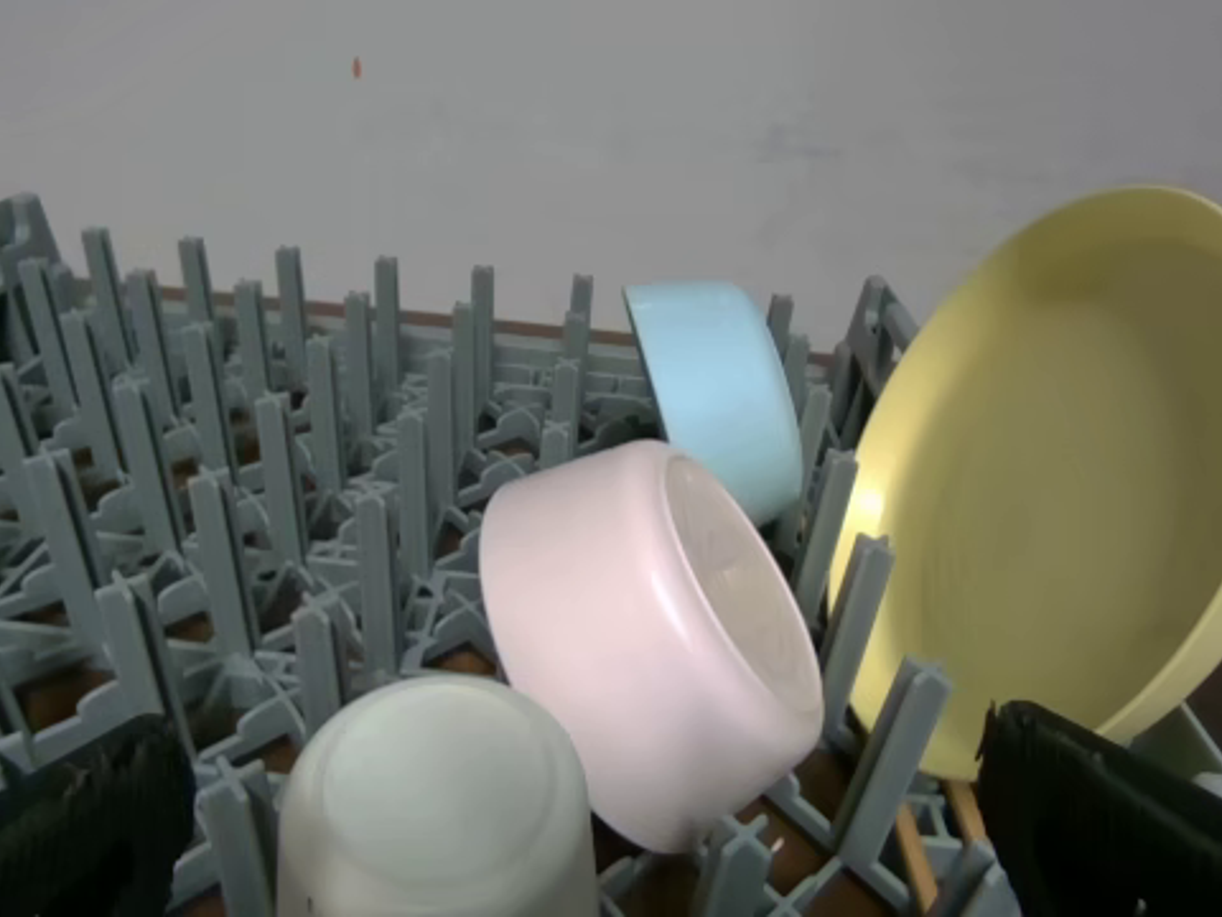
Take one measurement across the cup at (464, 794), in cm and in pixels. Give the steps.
Actual size ~ 5.7 cm
Edge pixels: (281, 794), (586, 794)
Size in the image = 586 - 281 = 305 px
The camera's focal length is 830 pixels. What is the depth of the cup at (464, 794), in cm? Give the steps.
Depth = focal length * actual size / size in the image = 830 * 5.7 / 305 = 15.5 cm
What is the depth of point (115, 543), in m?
0.34
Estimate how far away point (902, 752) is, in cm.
22.2
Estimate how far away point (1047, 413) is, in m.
0.27
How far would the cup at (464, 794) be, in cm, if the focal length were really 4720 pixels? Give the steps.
Depth = focal length * actual size / size in the image = 4720 * 5.7 / 305 = 88.2 cm
